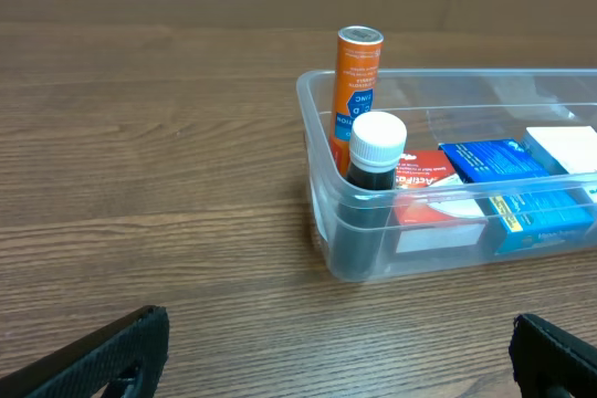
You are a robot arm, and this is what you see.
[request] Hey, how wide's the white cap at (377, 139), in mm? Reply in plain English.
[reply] I'd put it at 29 mm.
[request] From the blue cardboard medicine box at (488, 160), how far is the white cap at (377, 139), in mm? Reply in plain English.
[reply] About 169 mm apart.
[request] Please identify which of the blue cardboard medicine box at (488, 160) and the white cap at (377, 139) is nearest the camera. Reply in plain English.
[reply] The white cap, by the look of it.
